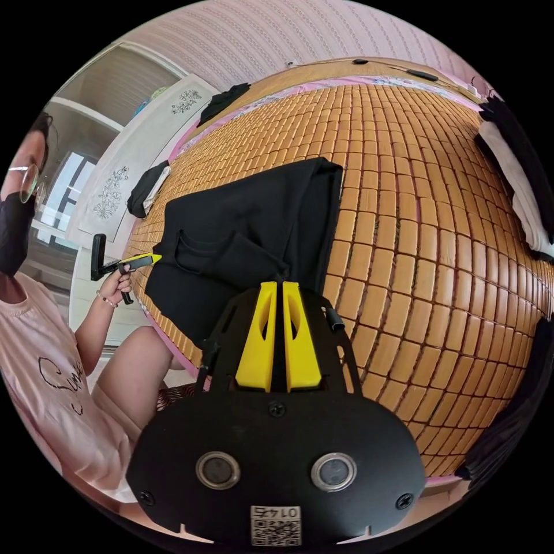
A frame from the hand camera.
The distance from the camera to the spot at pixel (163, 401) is 0.339 m.
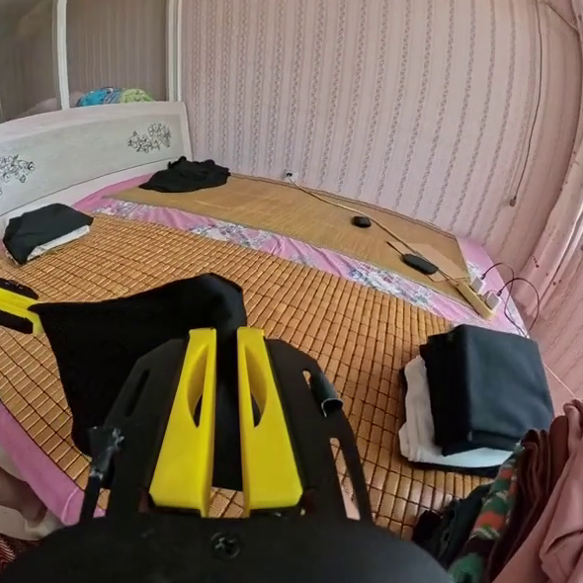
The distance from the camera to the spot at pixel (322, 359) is 0.610 m.
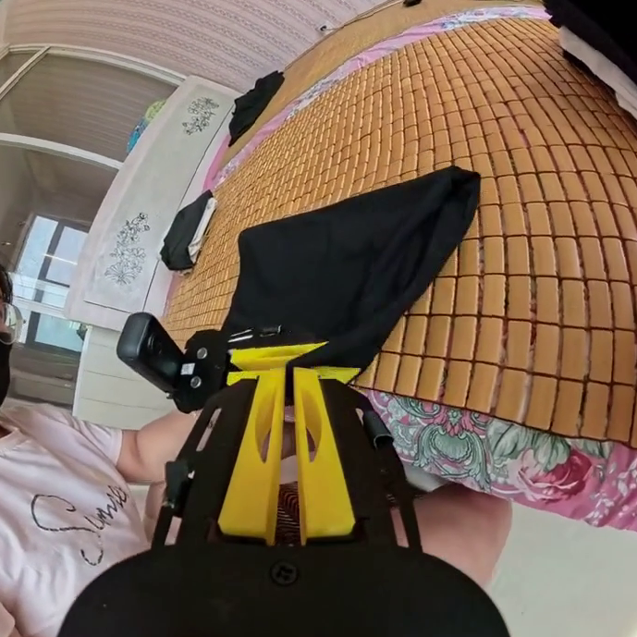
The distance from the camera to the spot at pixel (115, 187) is 1.138 m.
